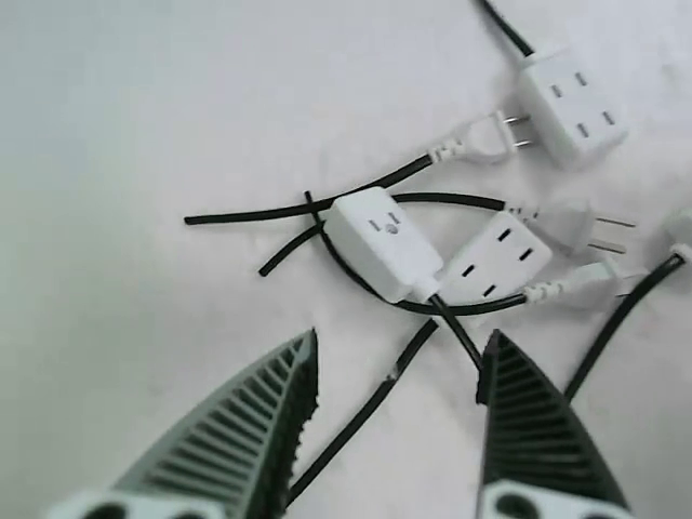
Query: Could you tell me how far apart the loose plug seen at (x=570, y=227) and the surface at (x=26, y=55) really are?
Result: 31.1 cm.
Query: Now determine: the surface at (x=141, y=278) or the surface at (x=594, y=500), which is farther from the camera?
Result: The surface at (x=141, y=278).
Query: Do you think the surface at (x=71, y=20) or the surface at (x=637, y=271) is closer to the camera?
Result: The surface at (x=637, y=271).
Query: Would the surface at (x=26, y=55) be farther from the viewpoint than the loose plug seen at (x=570, y=227)?
Result: Yes.
Query: How much is the distance from the surface at (x=141, y=278) to the surface at (x=71, y=20)?
Result: 16.1 cm.
